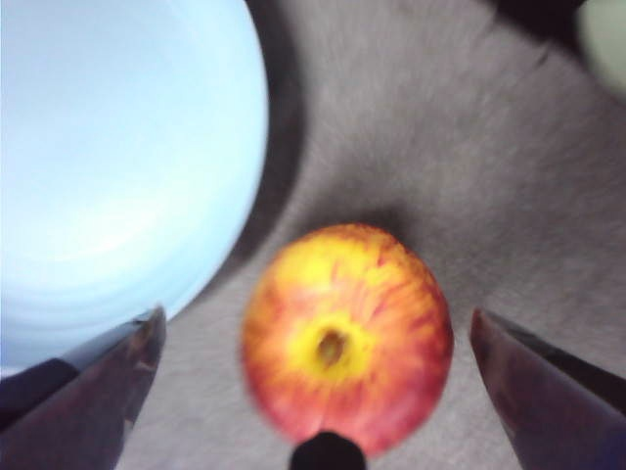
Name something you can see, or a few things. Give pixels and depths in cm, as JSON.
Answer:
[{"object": "apple", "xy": [347, 338], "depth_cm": 12.9}, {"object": "blue plate", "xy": [109, 166], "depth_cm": 19.0}]

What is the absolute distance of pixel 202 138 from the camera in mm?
183

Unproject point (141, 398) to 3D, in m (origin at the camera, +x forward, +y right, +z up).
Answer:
(0.095, -0.039, -0.035)

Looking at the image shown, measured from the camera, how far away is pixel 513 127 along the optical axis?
0.184m

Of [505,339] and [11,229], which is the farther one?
[11,229]

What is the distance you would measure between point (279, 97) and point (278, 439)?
5.90 inches

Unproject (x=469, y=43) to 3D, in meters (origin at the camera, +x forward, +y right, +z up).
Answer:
(0.184, 0.061, 0.079)

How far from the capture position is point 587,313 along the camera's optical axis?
7.27 inches

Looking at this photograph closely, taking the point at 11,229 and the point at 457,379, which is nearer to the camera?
the point at 457,379

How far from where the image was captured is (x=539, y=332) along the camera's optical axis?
186 mm

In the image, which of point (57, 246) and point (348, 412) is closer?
point (348, 412)

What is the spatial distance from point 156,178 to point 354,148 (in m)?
0.085

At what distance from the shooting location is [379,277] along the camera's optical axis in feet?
0.413

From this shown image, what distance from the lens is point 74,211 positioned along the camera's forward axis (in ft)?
0.629

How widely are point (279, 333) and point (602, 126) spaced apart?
156 millimetres

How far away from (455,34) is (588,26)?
5.1 cm

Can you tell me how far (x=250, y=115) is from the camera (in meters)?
0.169

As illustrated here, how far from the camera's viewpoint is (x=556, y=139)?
183mm
